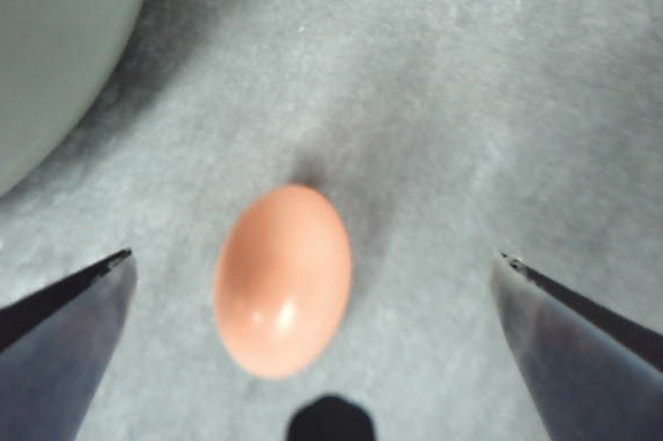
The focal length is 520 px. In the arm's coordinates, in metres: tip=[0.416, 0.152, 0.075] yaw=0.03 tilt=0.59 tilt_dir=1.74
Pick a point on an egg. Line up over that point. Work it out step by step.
Egg: pixel (283, 280)
Spot straight below the gripper: (329, 265)
Error right in the picture ≈ -0.013 m
Error up in the picture ≈ -0.005 m
Picture right, in the arm's axes = (cos(yaw), sin(yaw)) = (cos(0.03), sin(0.03)) = (1.000, 0.030)
Picture up, in the arm's axes = (-sin(yaw), cos(yaw)) = (-0.030, 1.000)
Move = error right × picture right + error up × picture up = -0.013 × (1.000, 0.030) + (-0.005) × (-0.030, 1.000) = (-0.013, -0.005) m
Target = tip + move = (0.416, 0.152) + (-0.013, -0.005) = (0.403, 0.147) m
Length of the move = √((-0.013)² + (-0.005)²) = 0.014 m
Lined up before the move (within 0.02 m)? 0.014 < 0.02, so yes
